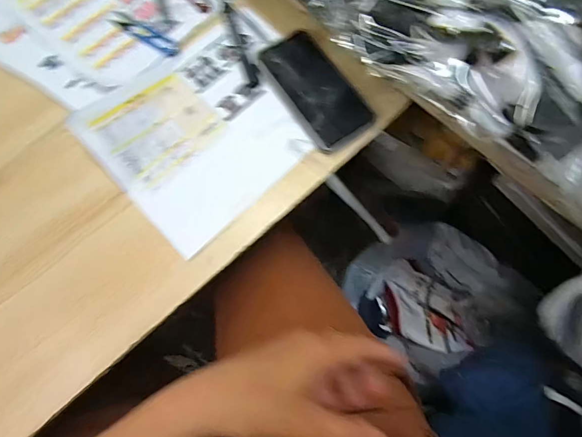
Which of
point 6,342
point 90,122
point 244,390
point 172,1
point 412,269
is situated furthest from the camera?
point 412,269

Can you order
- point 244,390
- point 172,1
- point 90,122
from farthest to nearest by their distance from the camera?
point 172,1
point 90,122
point 244,390

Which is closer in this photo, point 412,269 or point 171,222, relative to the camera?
point 171,222

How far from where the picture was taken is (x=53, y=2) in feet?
1.598

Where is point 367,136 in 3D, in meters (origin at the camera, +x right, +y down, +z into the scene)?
(0.093, -0.101, 0.461)

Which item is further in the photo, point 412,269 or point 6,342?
point 412,269

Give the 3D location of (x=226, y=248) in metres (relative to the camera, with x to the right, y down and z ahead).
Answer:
(-0.071, 0.031, 0.420)

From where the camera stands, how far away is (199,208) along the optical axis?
16.98 inches

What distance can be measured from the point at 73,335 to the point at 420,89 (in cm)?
43.5

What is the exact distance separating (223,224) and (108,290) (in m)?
0.138

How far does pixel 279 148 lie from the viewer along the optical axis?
1.473 feet

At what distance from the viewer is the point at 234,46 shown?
488mm

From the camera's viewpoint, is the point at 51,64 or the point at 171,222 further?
the point at 51,64

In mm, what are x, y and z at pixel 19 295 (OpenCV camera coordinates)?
(-289, 80, 409)

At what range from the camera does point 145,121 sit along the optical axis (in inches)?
17.82

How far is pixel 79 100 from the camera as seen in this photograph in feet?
1.453

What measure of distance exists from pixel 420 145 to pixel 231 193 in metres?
0.521

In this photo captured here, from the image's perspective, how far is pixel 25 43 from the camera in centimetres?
47.2

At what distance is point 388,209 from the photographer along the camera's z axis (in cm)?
97.0

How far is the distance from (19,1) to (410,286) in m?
0.764

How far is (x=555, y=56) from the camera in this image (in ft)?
1.007

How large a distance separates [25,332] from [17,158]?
195 mm

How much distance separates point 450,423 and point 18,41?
0.823 metres
